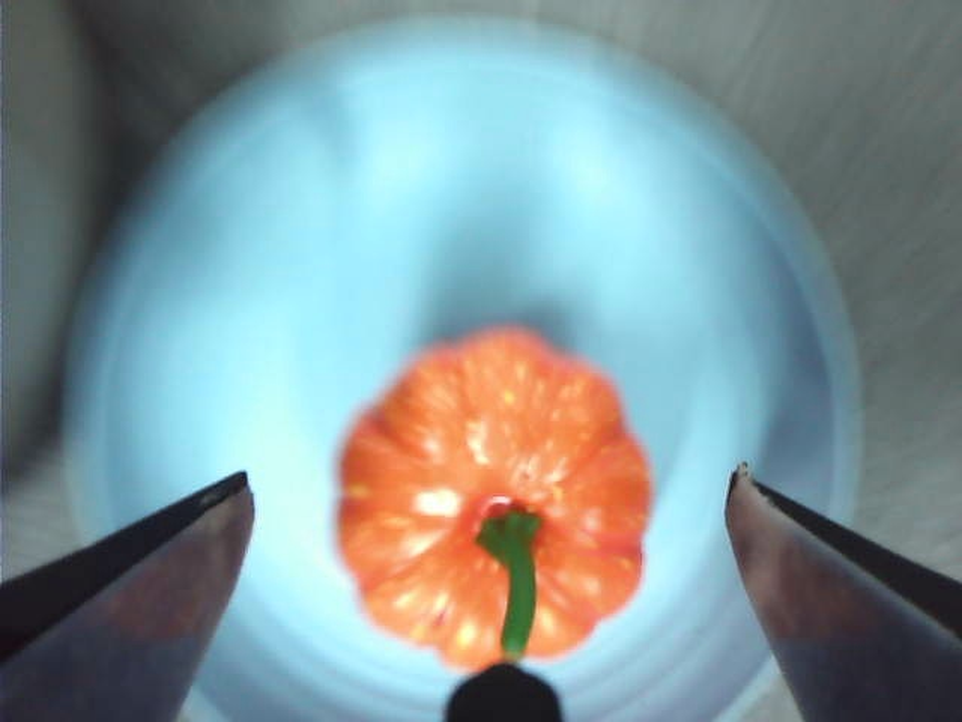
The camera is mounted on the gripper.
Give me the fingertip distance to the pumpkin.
1.2 cm

